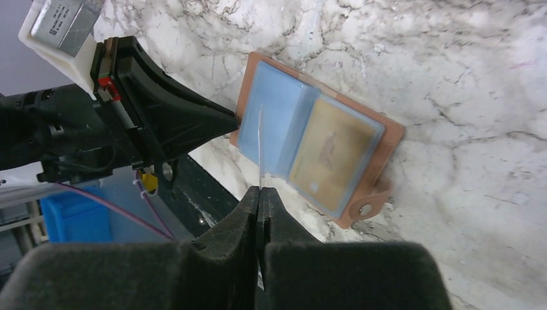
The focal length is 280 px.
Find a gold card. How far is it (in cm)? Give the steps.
Location: (338, 139)
Opposite edges: (300, 143), (361, 174)
Apparent span = √((361 − 300)² + (174 − 143)²) = 68 px
Actual span ≈ 6.0 cm
Distance = focal length × actual span / apparent span = 280 × 6.0 / 68 = 24.7 cm
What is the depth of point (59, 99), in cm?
21.3
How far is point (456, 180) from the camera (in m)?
0.185
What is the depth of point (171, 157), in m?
0.271
